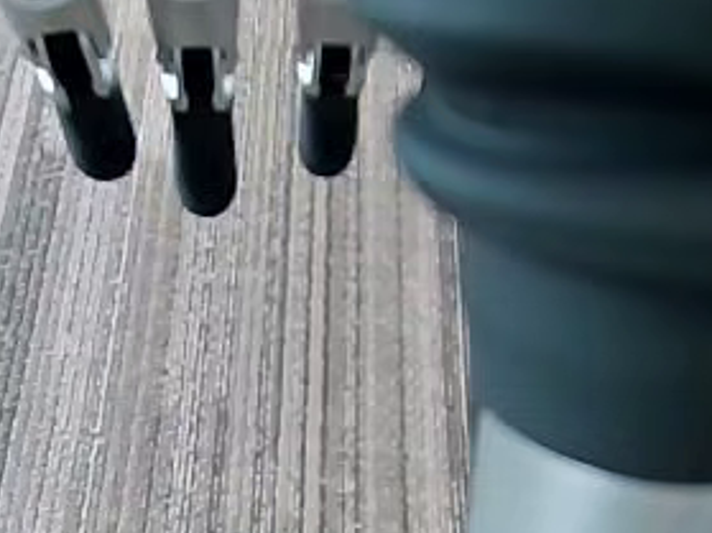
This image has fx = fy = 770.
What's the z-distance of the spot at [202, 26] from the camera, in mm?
About 145 mm.
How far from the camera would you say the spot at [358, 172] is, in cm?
That's 53.0 cm.
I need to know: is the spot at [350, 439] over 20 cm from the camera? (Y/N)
Y.
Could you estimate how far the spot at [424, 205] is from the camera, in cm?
Roughly 52.4 cm from the viewpoint.
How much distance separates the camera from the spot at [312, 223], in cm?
The spot at [312, 223] sits about 50.3 cm away.
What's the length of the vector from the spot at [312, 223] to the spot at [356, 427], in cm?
About 14.1 cm.
